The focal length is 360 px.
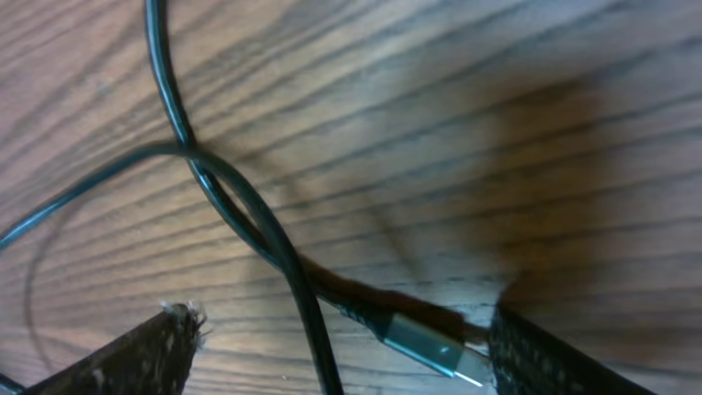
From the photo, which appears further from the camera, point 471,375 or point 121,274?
point 121,274

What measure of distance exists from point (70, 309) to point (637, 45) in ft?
0.779

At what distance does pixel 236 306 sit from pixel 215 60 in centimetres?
8.5

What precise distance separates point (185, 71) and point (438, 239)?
93 mm

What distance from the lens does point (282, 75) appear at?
100 mm

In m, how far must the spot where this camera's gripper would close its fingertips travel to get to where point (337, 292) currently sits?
0.019

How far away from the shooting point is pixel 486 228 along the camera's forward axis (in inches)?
3.56

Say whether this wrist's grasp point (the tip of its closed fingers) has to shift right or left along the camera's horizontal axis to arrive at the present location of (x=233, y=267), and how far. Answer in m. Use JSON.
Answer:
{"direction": "left", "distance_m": 0.041}

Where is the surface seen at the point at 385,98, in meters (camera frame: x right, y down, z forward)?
(0.010, -0.025, 0.092)

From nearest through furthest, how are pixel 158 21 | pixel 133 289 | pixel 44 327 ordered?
pixel 158 21
pixel 133 289
pixel 44 327

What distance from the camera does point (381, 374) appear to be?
0.115 metres

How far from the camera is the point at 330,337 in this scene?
0.118m

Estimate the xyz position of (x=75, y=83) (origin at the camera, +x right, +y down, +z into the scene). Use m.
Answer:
(-0.103, -0.042, 0.133)

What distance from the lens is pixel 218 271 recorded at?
0.425 ft

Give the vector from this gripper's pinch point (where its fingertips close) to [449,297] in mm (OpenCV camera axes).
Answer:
(28, -6, 4)

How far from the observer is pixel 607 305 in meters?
0.085

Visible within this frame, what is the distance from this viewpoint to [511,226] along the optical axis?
0.088 m

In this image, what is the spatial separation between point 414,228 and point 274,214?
4.5 cm

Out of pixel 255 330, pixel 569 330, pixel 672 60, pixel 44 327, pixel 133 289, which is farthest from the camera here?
pixel 44 327

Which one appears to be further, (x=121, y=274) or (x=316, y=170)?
(x=121, y=274)

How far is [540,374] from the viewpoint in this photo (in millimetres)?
72

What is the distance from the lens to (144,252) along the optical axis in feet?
0.468

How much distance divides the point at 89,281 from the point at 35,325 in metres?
0.067

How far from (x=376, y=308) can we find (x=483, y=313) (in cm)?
3.0

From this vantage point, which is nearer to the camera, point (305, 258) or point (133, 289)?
point (305, 258)

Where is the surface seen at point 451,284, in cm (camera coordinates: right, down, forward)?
(2.8, 2.4, 9.8)

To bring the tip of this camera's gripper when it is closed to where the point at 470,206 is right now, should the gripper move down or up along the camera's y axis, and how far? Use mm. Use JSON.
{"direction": "up", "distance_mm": 32}
